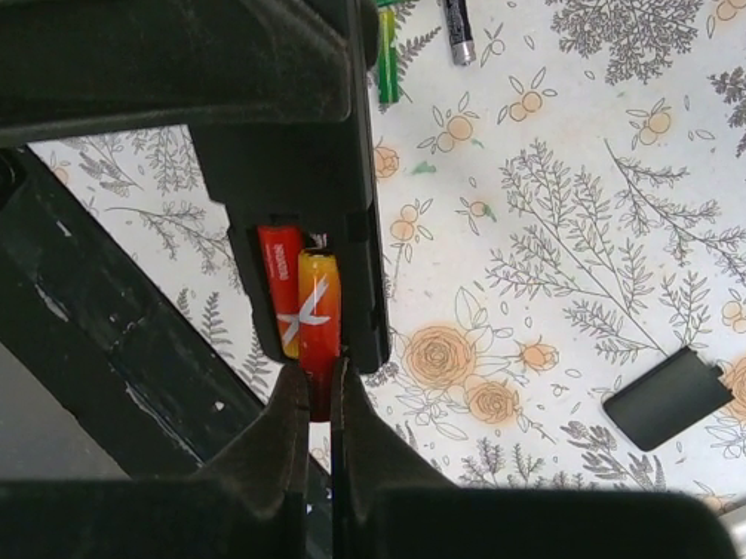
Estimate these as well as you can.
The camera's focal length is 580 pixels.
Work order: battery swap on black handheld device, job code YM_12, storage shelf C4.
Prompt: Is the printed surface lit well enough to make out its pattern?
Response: Yes, it is brightly lit and the pattern is easy to make out.

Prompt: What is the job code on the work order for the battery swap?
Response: The job code is YM_12.

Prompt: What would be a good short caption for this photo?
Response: Gripper handling a battery at an open compartment

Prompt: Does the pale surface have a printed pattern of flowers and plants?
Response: Yes, it is printed with flowers, leaves and branches.

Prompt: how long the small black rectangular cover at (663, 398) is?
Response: About 0.060 metres, I think.

